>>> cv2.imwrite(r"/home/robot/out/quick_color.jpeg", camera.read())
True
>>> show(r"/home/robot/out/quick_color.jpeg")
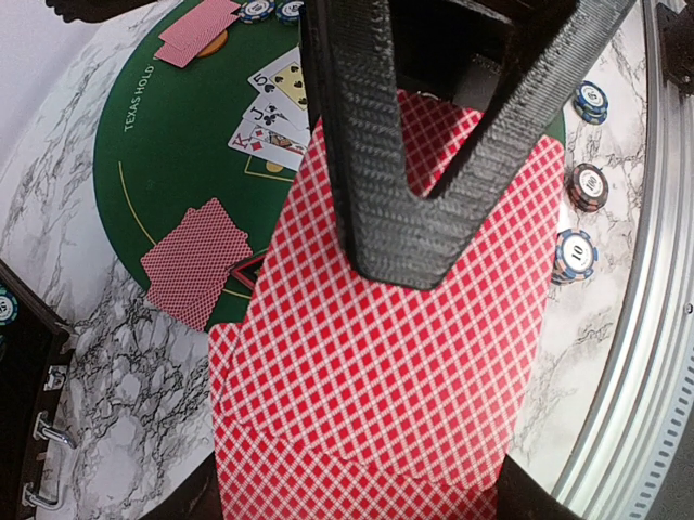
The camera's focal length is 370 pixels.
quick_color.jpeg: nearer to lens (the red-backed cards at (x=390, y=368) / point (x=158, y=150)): red-backed cards at (x=390, y=368)
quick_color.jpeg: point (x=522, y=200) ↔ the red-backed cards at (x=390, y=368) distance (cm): 4.7
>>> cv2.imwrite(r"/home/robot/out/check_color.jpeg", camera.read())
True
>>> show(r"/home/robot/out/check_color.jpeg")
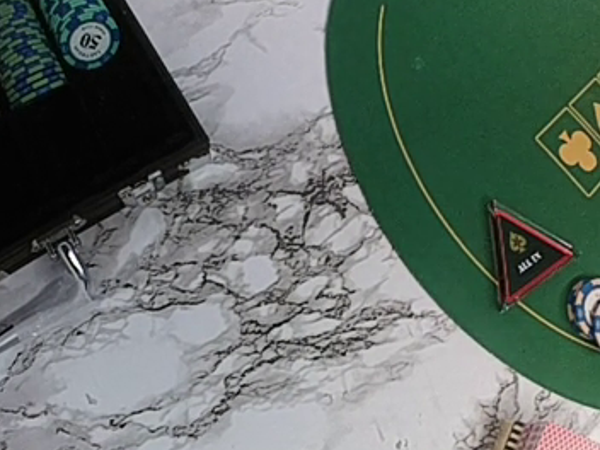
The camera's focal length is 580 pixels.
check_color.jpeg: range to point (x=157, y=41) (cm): 37.5
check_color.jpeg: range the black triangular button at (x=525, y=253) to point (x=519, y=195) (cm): 4.0
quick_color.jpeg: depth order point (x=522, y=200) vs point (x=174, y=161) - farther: point (x=174, y=161)
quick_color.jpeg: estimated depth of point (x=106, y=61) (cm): 33.7
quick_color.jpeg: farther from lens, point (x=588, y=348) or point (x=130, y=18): point (x=130, y=18)
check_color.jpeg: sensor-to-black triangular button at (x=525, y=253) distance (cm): 34.3
